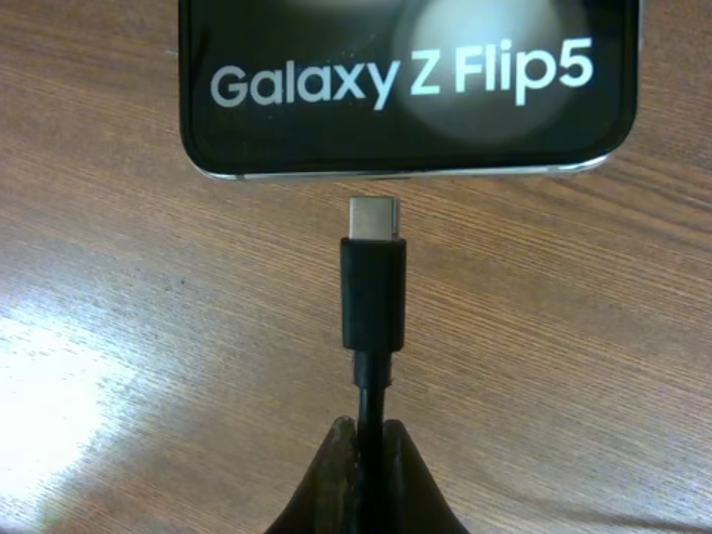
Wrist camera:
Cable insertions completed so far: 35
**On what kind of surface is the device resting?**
A brown wood-grain surface

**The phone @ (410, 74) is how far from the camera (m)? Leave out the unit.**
0.069

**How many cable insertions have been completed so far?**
35 cable insertions

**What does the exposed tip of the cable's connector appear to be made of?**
The exposed tip appears to be made of metal.

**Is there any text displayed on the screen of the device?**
Yes, there is text displayed on the screen.

